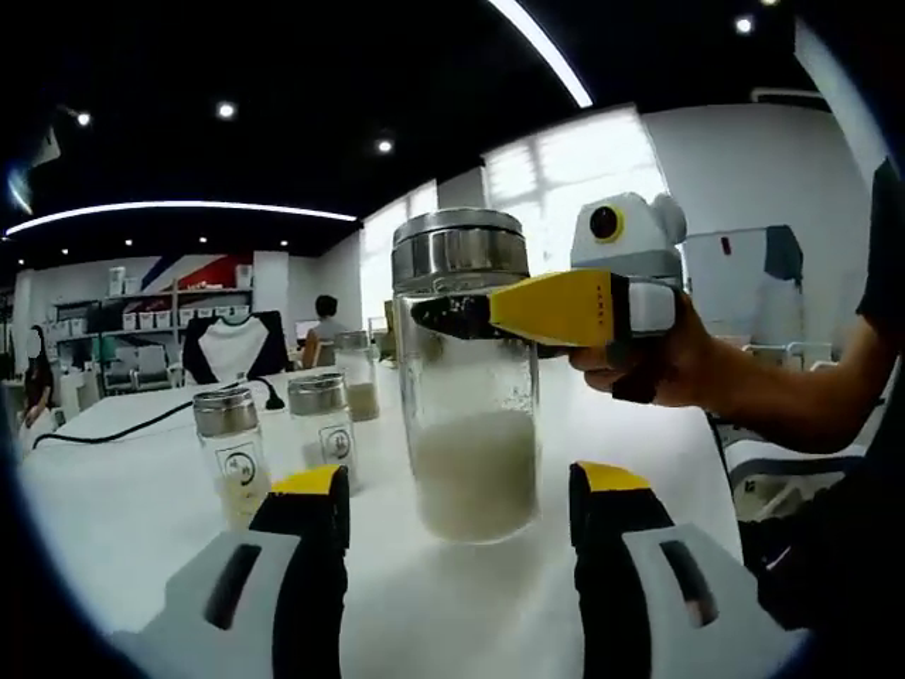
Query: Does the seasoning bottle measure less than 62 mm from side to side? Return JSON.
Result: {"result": true}
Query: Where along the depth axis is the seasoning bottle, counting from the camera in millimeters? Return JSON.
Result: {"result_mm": 91}
